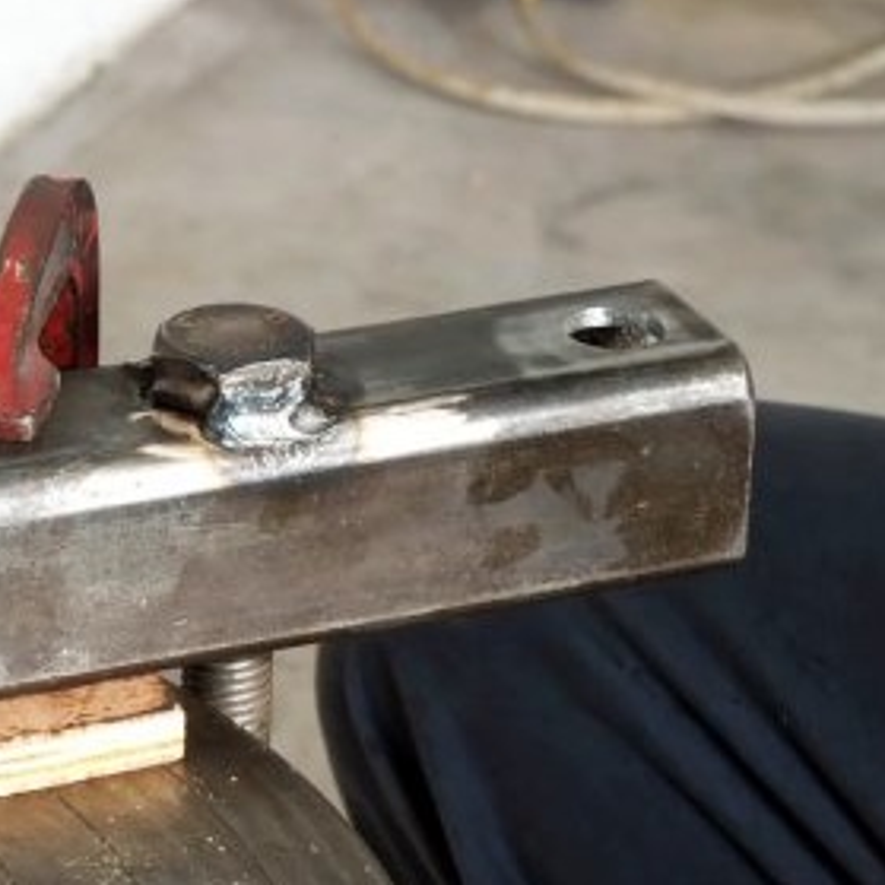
Seen from the camera, the spot at pixel (816, 496) lies at a depth of 84.1 cm.
The range from the camera to the spot at pixel (791, 480) is 84.2 cm.
The welded bolt sits 70.4 cm from the camera.
For the spot at pixel (753, 712) versus the spot at pixel (68, 442), the deeper object is the spot at pixel (753, 712).
The distance from the welded bolt at (239, 375) to the spot at pixel (791, 480) is 18.1 cm.
